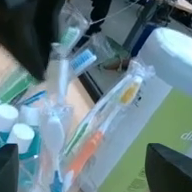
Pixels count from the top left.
Q: 51 cm: is the green label at pixel [159, 119] farther than that from the camera?
A: no
Q: Depth difference? the spot at pixel [137, 147] vs. the spot at pixel [35, 68]. Use a full sentence.
A: Taking the spot at pixel [35, 68] as the reference, the spot at pixel [137, 147] is farther away by 8.4 cm.
Q: Depth comparison between the spot at pixel [132, 41] and the holder at pixel [28, 189]: which is farther? Use a full sentence.
A: Comparing the holder at pixel [28, 189] and the spot at pixel [132, 41], the more distant object is the spot at pixel [132, 41].
Q: Compute the depth of the spot at pixel [105, 161] in camera coordinates. Use a full sentence.
A: Looking through the camera, the spot at pixel [105, 161] is about 38.8 cm away.
Q: How far apart are the spot at pixel [6, 97] and the green label at pixel [159, 119] in real space, point to point? Use a full sentence.
A: The estimated distance from the green label at pixel [159, 119] to the spot at pixel [6, 97] is 16.6 cm.
Q: Which has the lower depth value, the spot at pixel [25, 161] or the spot at pixel [119, 44]? Use a full sentence.
A: In the comparison between the spot at pixel [25, 161] and the spot at pixel [119, 44], the closer to the camera is the spot at pixel [25, 161].
Q: At what distance from the camera does the spot at pixel [6, 97] appear? Use a full sentence.
A: Measured from the camera, the spot at pixel [6, 97] is 35.2 cm away.
Q: Compute the norm of the vector from the holder at pixel [28, 189] to the spot at pixel [132, 41]. Use a full sentence.
A: The actual distance between the holder at pixel [28, 189] and the spot at pixel [132, 41] is close to 306.9 cm.
